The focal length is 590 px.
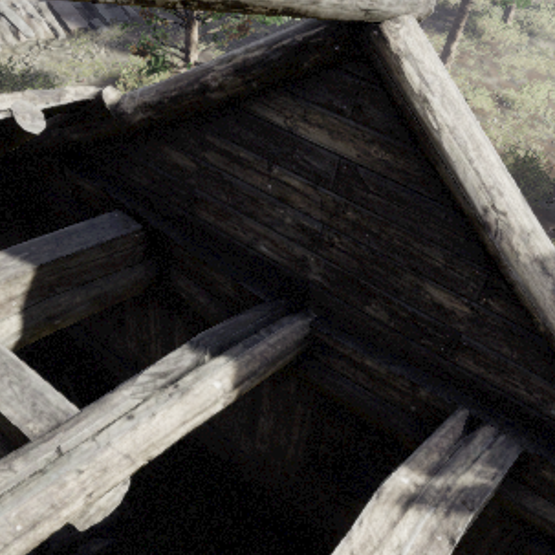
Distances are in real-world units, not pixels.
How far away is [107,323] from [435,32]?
1920 centimetres

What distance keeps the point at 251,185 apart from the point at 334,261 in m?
1.06

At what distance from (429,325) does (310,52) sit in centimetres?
231

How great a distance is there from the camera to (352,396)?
5.47 meters

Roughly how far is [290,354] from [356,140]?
1914 millimetres

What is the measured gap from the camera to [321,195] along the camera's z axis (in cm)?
517

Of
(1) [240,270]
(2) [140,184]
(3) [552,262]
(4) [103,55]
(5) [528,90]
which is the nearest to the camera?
(3) [552,262]

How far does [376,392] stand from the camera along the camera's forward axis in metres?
5.32

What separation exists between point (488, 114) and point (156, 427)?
1726cm

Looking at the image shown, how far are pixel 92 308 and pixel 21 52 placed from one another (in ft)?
44.9

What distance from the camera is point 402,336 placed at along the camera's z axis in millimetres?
5075

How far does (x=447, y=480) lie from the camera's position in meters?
4.01

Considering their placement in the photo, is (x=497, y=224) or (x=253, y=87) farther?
(x=253, y=87)

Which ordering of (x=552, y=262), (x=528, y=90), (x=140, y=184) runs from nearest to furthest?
1. (x=552, y=262)
2. (x=140, y=184)
3. (x=528, y=90)

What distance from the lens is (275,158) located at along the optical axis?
5.36 meters

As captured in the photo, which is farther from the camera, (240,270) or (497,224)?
(240,270)

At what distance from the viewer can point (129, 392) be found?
4.40 meters

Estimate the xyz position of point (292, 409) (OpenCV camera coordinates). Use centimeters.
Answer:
(18, 152, 647)

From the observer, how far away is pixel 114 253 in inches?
242

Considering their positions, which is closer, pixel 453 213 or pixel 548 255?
pixel 548 255

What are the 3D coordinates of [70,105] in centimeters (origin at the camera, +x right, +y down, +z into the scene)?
(-196, -159, 610)

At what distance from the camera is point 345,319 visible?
5412 mm

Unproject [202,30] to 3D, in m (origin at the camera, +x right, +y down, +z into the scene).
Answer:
(-2.13, -7.17, 18.99)
